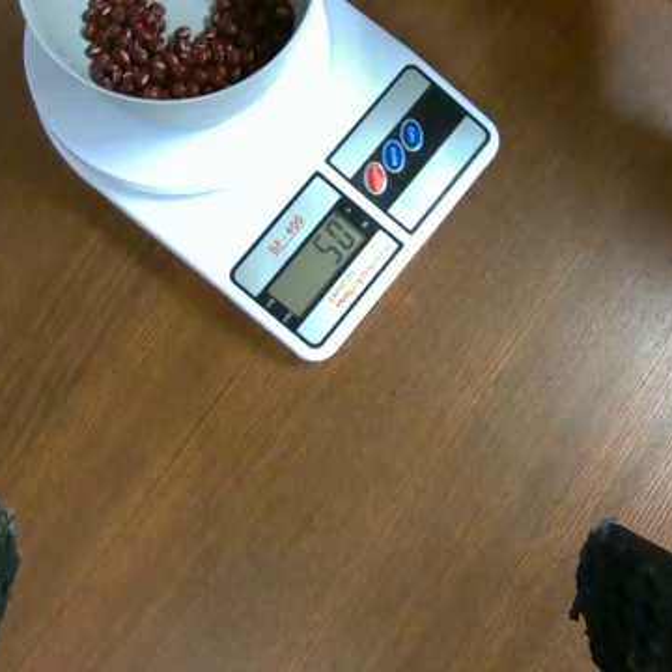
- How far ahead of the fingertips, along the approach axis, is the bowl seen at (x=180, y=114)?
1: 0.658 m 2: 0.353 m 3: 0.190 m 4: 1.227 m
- 3
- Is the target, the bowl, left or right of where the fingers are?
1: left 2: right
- 1
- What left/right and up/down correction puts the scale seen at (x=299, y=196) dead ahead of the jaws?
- left: 0.003 m, then up: 0.005 m
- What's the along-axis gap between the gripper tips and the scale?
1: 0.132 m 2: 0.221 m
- 2
